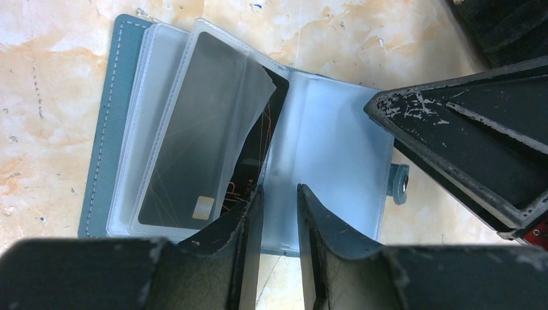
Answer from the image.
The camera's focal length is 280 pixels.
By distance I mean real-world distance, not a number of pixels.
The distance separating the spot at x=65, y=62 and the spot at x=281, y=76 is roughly 98 millimetres.
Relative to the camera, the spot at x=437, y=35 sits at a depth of 196 millimetres.
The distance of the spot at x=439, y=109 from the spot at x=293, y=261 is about 113 millimetres.
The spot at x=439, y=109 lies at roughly 120 millimetres from the camera.
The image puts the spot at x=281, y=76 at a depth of 145 millimetres.
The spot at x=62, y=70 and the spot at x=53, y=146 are 34 millimetres apart.
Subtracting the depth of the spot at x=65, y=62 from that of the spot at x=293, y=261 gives 44 millimetres.
